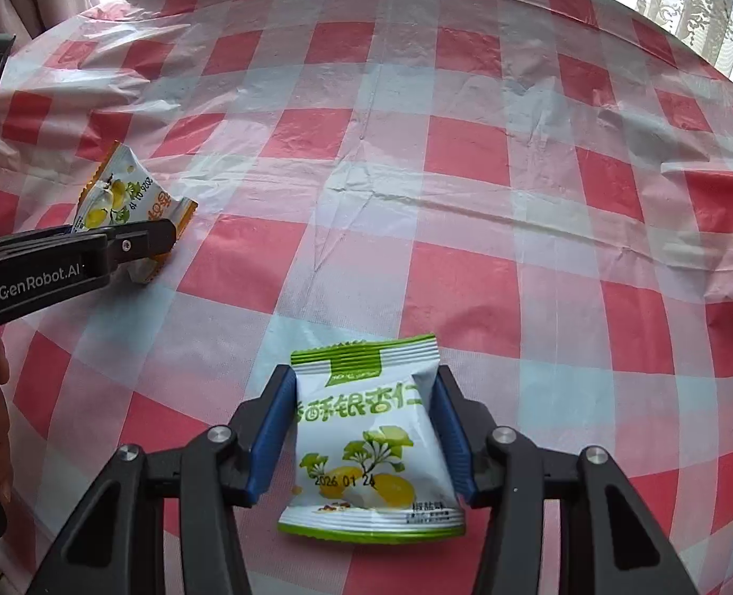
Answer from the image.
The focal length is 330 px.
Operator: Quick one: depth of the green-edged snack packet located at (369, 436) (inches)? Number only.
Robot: 3.6
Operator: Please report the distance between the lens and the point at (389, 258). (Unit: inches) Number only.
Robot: 6.2
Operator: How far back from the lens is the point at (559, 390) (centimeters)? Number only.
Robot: 12.2
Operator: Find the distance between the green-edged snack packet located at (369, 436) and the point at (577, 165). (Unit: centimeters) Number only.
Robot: 21.9
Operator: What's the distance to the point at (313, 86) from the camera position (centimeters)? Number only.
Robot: 22.0
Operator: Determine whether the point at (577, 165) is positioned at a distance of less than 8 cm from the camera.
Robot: Nope
